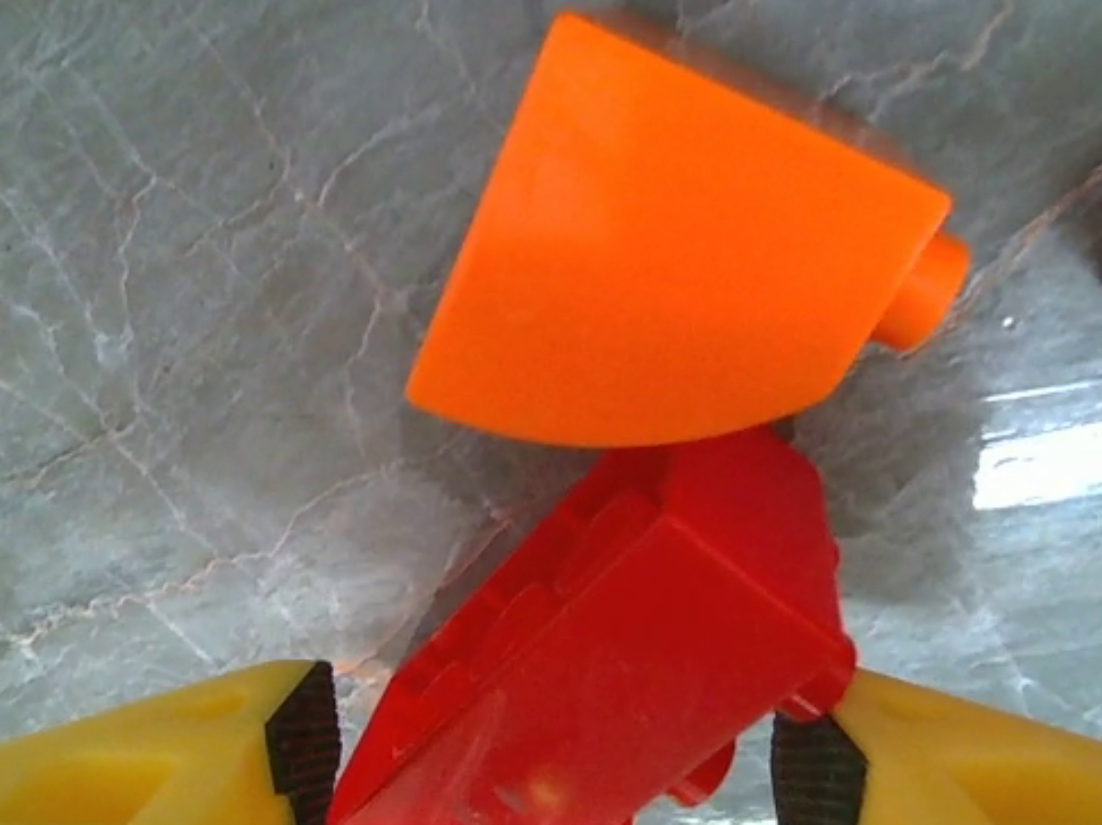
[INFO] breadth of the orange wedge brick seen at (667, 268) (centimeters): 2.8
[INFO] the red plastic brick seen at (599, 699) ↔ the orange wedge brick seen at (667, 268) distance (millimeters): 39
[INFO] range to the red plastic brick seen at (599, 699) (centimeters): 7.8
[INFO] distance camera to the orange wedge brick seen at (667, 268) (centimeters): 6.1
